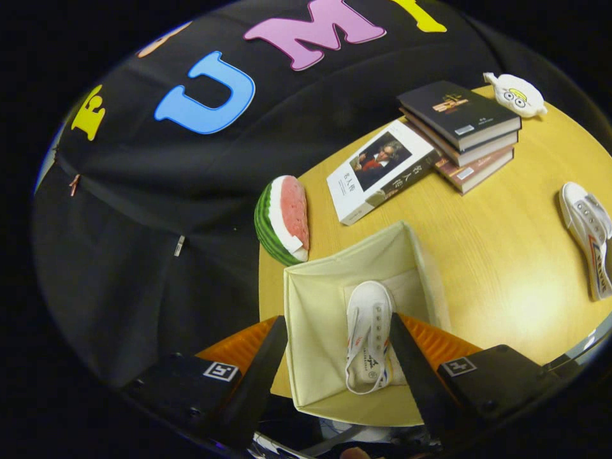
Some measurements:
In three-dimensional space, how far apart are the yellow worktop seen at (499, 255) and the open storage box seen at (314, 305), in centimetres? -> 33.1
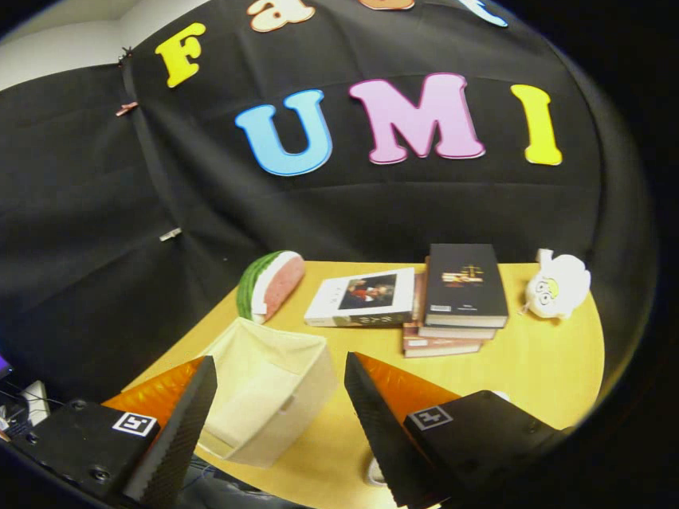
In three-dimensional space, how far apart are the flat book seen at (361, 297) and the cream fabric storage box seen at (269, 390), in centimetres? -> 32.4
